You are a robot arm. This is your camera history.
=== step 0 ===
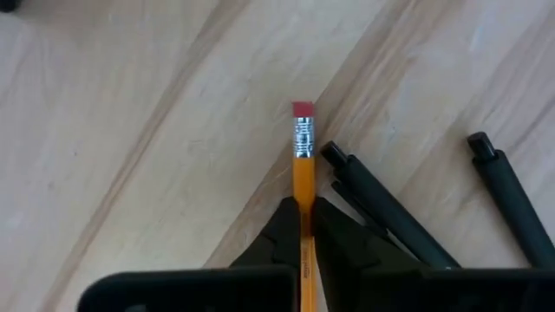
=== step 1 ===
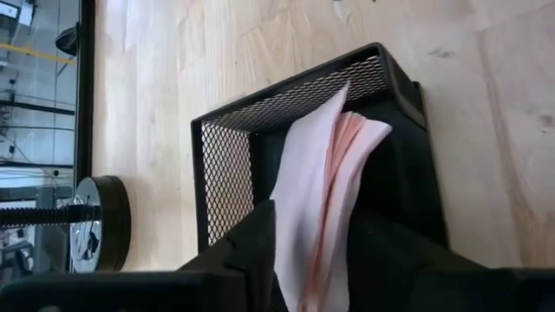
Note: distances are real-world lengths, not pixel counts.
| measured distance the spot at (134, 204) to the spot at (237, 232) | 236mm |
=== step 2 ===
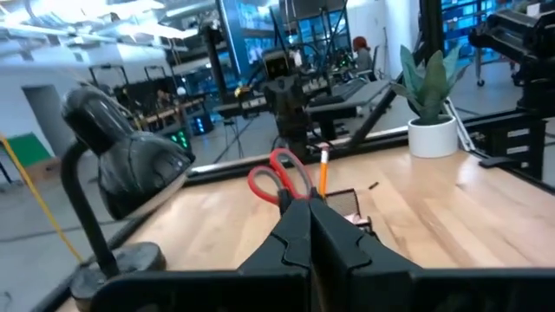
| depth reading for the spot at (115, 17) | 4781mm |
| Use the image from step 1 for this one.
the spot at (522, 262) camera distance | 92mm |
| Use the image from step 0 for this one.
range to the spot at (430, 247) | 83mm |
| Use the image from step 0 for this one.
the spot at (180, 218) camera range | 86mm |
